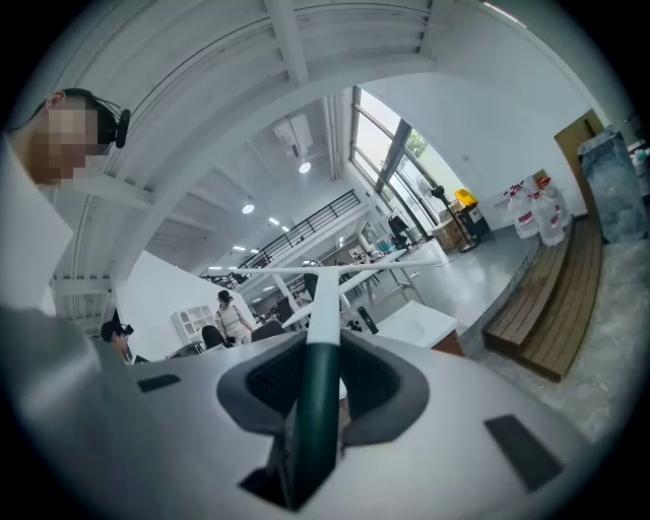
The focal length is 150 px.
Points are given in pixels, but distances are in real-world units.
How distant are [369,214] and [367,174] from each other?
6.191ft

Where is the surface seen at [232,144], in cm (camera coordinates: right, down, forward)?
(-84.3, -104.1, 111.4)

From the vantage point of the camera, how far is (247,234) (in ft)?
21.07

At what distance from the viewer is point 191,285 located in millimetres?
3278

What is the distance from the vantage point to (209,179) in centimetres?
433.2

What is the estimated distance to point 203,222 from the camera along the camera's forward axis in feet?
17.38

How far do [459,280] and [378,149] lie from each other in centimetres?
430.2

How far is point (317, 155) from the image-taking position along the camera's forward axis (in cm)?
541.0

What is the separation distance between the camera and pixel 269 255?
697.3 centimetres

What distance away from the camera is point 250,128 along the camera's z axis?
3.561ft

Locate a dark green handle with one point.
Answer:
(317, 401)

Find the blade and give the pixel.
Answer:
[334,267]

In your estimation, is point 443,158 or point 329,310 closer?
point 329,310

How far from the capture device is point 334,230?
6530 mm

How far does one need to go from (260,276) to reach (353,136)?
669.3 cm

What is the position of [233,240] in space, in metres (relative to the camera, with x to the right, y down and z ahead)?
(-4.029, -0.740, 6.302)

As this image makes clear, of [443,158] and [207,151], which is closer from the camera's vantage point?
[207,151]

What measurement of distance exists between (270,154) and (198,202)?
3.23m

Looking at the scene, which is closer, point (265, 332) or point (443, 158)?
point (265, 332)
